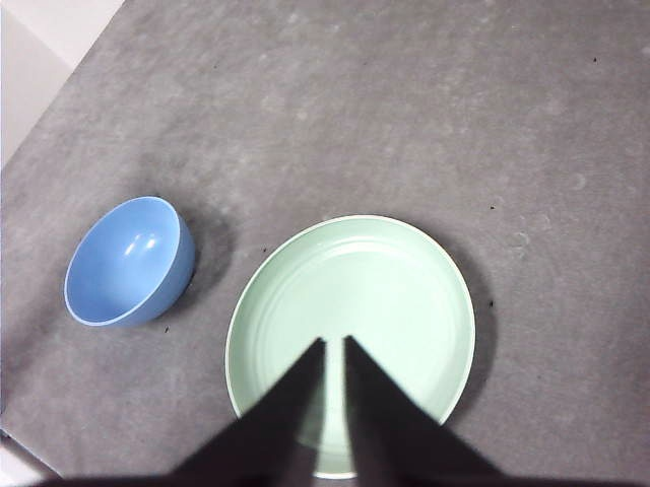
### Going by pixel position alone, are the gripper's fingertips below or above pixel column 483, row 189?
In the frame, the gripper's fingertips are below pixel column 483, row 189.

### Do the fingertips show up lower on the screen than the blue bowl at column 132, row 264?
Yes.

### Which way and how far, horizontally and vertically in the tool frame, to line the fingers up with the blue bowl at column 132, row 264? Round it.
It's 21 centimetres to the left and 13 centimetres down.

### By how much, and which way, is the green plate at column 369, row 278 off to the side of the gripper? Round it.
3 centimetres to the right, approximately.

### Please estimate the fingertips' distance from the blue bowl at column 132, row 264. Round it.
The fingertips are 42 centimetres from the blue bowl.

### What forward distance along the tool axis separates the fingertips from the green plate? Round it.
The green plate is 24 centimetres ahead.

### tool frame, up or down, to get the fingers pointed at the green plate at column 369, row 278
It's down.

